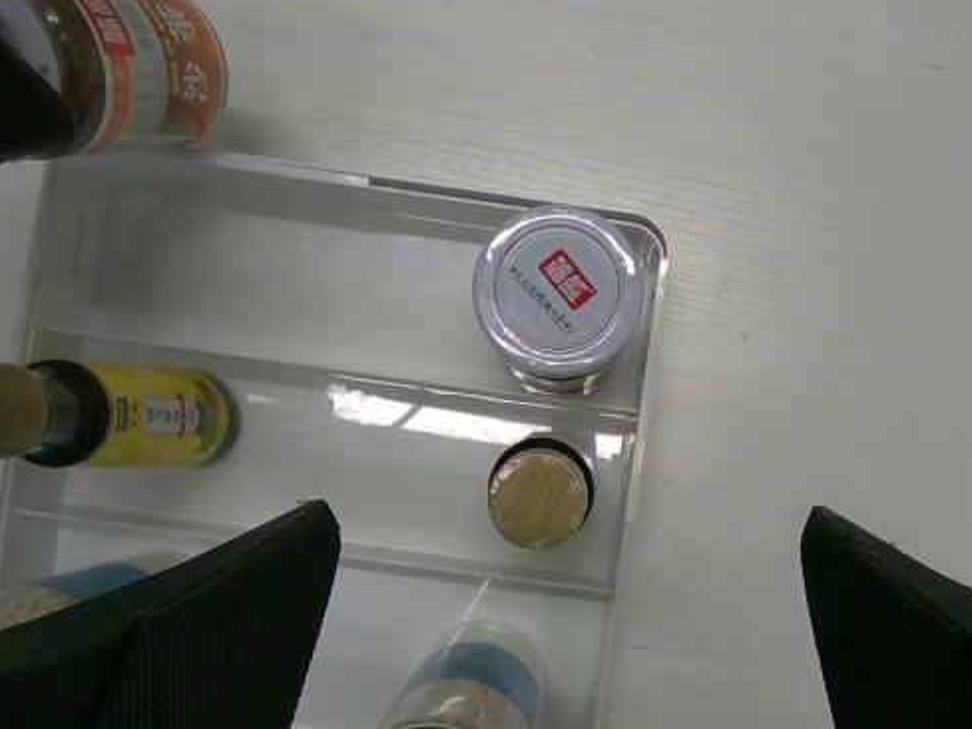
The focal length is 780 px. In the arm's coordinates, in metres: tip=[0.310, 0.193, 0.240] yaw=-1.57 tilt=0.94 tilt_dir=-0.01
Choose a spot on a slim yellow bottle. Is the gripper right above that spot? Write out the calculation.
Slim yellow bottle: at (52, 411)
Where the gripper would land: (574, 510)
Error right in the image ≈ -0.166 m
Error up in the image ≈ 0.028 m
Image right, in the arm's axes = (cos(yaw), sin(yaw)) = (cos(-1.57), sin(-1.57)) = (0.001, -1.000)
Image up, in the arm's axes = (-sin(yaw), cos(yaw)) = (1.000, 0.001)
Move = error right × image right + error up × image up = -0.166 × (0.001, -1.000) + 0.028 × (1.000, 0.001) = (0.028, 0.166) m
Target = tip + move = (0.310, 0.193) + (0.028, 0.166) = (0.338, 0.359) m
Length of the move = √(0.028² + 0.166²) = 0.168 m
Lined up (within 0.02 m)? 0.168 ≥ 0.02, so no
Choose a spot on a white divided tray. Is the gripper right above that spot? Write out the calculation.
White divided tray: at (309, 285)
Where the gripper would land: (574, 510)
Error right in the image ≈ -0.130 m
Error up in the image ≈ 0.099 m
Image right, in the arm's axes = (cos(yaw), sin(yaw)) = (cos(-1.57), sin(-1.57)) = (0.001, -1.000)
Image up, in the arm's axes = (-sin(yaw), cos(yaw)) = (1.000, 0.001)
Move = error right × image right + error up × image up = -0.130 × (0.001, -1.000) + 0.099 × (1.000, 0.001) = (0.099, 0.130) m
Target = tip + move = (0.310, 0.193) + (0.099, 0.130) = (0.409, 0.323) m
Length of the move = √(0.099² + 0.130²) = 0.163 m
Lined up (within 0.02 m)? 0.163 ≥ 0.02, so no
